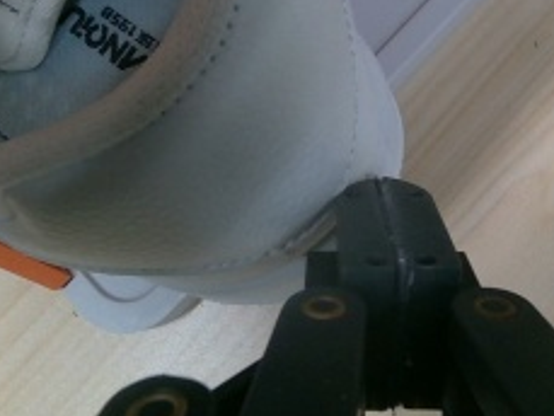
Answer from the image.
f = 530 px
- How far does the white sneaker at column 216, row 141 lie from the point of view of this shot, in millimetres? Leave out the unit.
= 84
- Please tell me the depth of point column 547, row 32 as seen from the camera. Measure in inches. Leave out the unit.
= 6.3
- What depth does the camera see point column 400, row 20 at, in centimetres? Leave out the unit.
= 16.4
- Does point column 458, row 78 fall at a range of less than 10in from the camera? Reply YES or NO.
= YES.
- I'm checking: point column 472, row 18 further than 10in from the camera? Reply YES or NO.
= NO.
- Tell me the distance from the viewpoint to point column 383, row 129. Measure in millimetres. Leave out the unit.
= 121
